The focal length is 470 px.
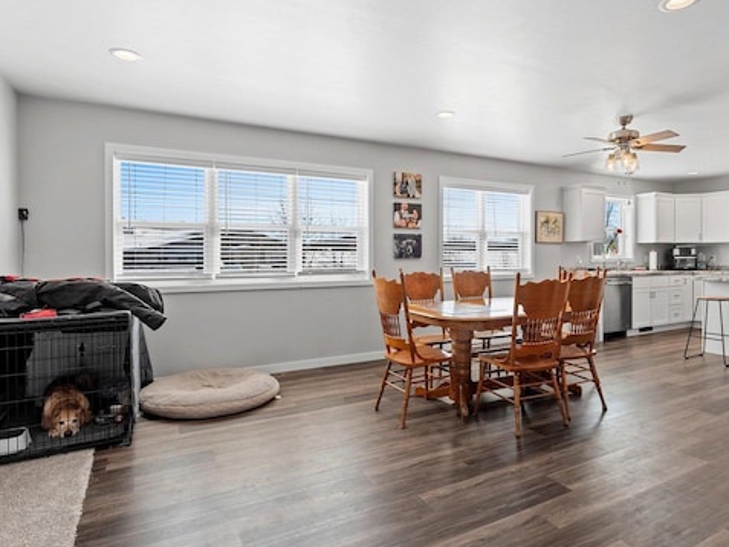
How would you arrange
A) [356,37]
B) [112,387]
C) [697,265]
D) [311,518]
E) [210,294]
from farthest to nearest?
[697,265]
[210,294]
[112,387]
[356,37]
[311,518]

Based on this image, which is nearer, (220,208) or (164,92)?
(164,92)

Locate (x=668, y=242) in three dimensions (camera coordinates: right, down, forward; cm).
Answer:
(509, -52, 751)

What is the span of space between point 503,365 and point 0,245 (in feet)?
11.8

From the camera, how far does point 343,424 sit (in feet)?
11.2

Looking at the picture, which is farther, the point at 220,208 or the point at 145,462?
the point at 220,208

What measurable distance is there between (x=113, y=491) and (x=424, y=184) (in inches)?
169

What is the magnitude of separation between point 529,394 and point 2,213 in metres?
4.27

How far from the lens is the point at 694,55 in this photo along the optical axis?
2862 mm

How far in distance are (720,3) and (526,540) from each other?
2759 millimetres

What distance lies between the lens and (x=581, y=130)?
4688 mm

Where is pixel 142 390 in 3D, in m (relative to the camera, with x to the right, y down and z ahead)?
(-1.71, 0.90, 3.89)

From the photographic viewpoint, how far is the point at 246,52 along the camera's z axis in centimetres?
307

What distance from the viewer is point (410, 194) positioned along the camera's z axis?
555cm

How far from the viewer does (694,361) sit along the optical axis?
4.97 metres

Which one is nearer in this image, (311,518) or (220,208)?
(311,518)

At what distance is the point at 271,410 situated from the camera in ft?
12.4

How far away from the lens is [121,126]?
427 cm

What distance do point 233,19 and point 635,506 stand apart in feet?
10.6

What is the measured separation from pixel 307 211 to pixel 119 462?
9.52 ft

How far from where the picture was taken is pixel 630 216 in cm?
769

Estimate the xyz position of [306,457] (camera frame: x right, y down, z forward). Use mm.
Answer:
(-334, 1086, 2888)

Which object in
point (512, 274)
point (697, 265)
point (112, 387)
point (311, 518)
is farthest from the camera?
point (697, 265)
